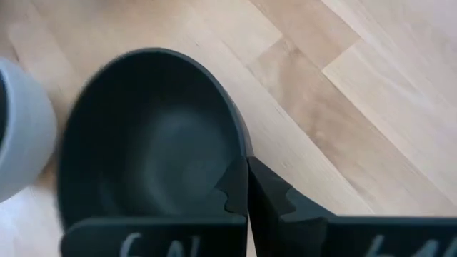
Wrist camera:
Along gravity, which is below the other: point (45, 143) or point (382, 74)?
Point (382, 74)
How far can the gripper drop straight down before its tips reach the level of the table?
About 0.096 m
